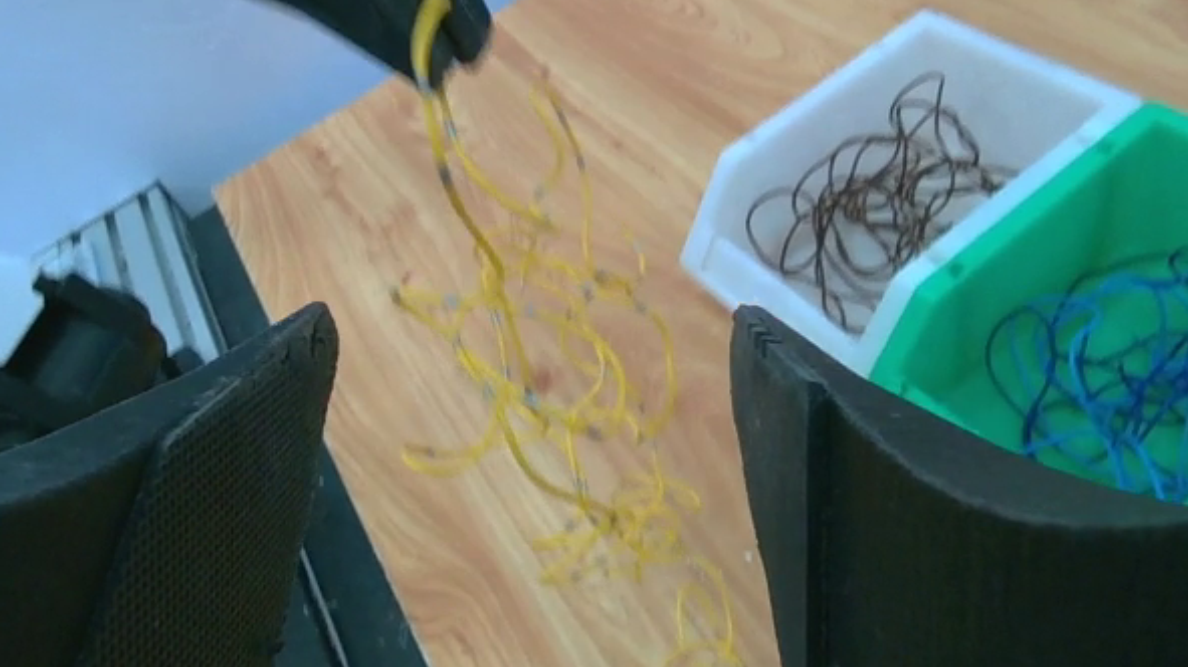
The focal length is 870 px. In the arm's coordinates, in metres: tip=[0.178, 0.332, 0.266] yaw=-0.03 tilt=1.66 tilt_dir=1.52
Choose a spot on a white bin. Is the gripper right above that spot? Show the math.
White bin: pixel (1036, 109)
Where the gripper would land: below the image
Offset right in the image ≈ 0.183 m
Offset up in the image ≈ 0.240 m
Image right, in the arm's axes = (cos(yaw), sin(yaw)) = (cos(-0.03), sin(-0.03)) = (1.000, -0.030)
Image up, in the arm's axes = (-sin(yaw), cos(yaw)) = (0.030, 1.000)
Move = offset right · image right + offset up · image up = 0.183 · (1.000, -0.030) + 0.240 · (0.030, 1.000) = (0.190, 0.235) m
Goal = tip + move = (0.178, 0.332) + (0.190, 0.235) = (0.368, 0.567) m
Length of the move = √(0.190² + 0.235²) = 0.302 m
Lined up (within 0.02 m)? 0.302 ≥ 0.02, so no
